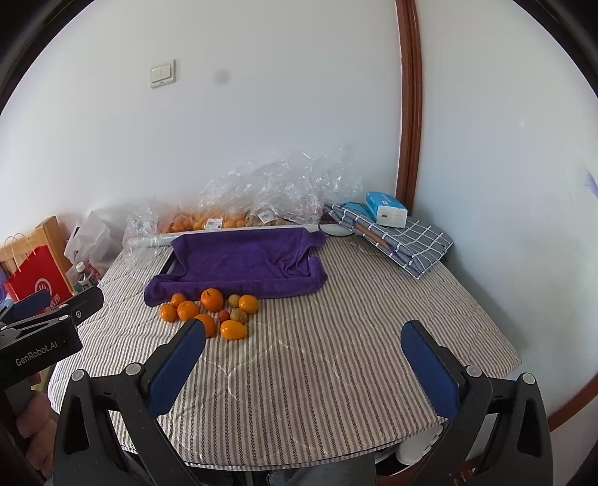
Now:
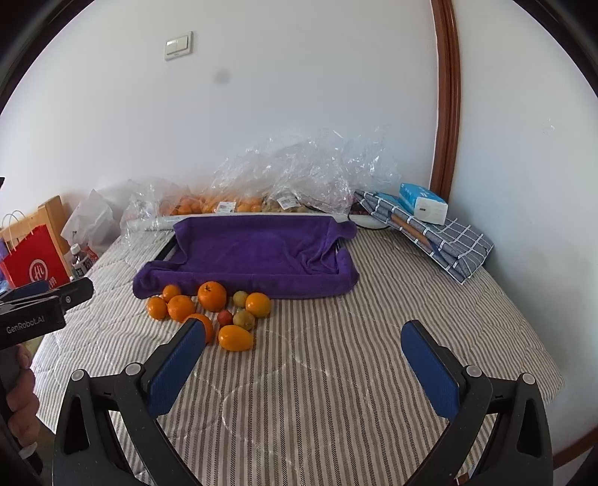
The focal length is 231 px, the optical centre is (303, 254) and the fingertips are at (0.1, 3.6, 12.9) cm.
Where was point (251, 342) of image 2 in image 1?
[245, 332]
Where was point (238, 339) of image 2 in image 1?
[235, 330]
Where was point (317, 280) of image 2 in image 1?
[293, 282]
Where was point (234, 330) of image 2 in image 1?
[232, 324]
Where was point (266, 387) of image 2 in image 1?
[259, 363]
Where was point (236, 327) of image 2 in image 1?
[233, 321]
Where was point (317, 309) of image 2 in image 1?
[294, 304]
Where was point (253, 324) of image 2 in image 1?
[246, 319]
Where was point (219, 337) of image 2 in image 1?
[220, 329]
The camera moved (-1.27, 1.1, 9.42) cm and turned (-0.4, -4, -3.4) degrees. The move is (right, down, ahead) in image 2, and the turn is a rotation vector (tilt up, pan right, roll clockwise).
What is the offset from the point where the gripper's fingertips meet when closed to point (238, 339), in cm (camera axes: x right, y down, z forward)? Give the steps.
In image 1: (235, 330)
Lens distortion: small
With the camera's turn undone = (235, 330) rotated by (0.4, 4, 3.4) degrees = (248, 323)
Parallax in y = 323 − 339 = -16 px
Pixels from centre = 323 − 254 = 69 px
Depth = (focal length × move down − pixels from centre × move ahead) ÷ parallax = (231 × 1.1 − 69 × 9.42) ÷ (-16) = (254.1 − 649.98) ÷ (-16) = -395.88 ÷ (-16) = 24.7 cm
Right of the camera ≈ -7.6 cm
Down from the camera ≈ 9.9 cm
From the fingertips = (right, down, depth) − fingertips = (-7.6, 9.9, 24.7) − (0.1, 3.6, 12.9) = (-7.7, 6.3, 11.8) cm
Between the fingers? no
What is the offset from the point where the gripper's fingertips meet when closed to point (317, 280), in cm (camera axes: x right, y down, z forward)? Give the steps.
In image 1: (293, 282)
Lens distortion: small
With the camera's turn undone = (293, 282) rotated by (0.4, 4, 3.4) degrees = (308, 280)
Parallax in x = 308 − 317 = -9 px, too small to triangulate
Depth ≈ 32.1 cm
Right of the camera = (x − centre x) × depth ÷ focal length = (317 − 303) × 32.1 ÷ 231 = 1.9 cm
Down from the camera = (y − centre y) × depth ÷ focal length = (280 − 254) × 32.1 ÷ 231 = 3.6 cm
From the fingertips = (right, down, depth) − fingertips = (1.9, 3.6, 32.1) − (0.1, 3.6, 12.9) = (1.8, 0.0, 19.2) cm
Between the fingers? no
